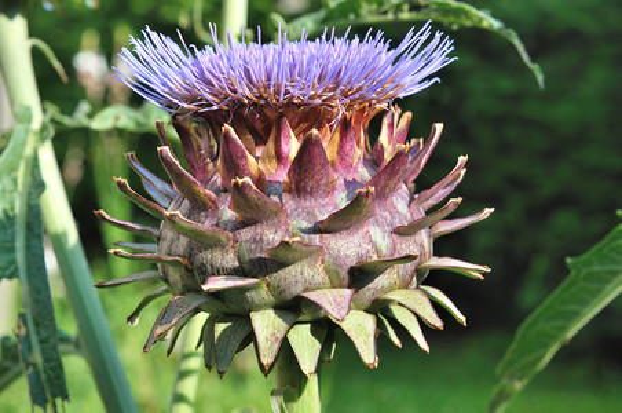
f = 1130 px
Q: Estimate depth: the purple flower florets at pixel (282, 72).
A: 30.8 cm
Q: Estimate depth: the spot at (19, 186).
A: 35.1 cm
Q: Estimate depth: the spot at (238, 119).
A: 31.4 cm
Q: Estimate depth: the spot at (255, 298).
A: 29.5 cm
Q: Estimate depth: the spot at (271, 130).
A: 31.4 cm
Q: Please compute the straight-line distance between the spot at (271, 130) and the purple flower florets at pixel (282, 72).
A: 1.7 cm
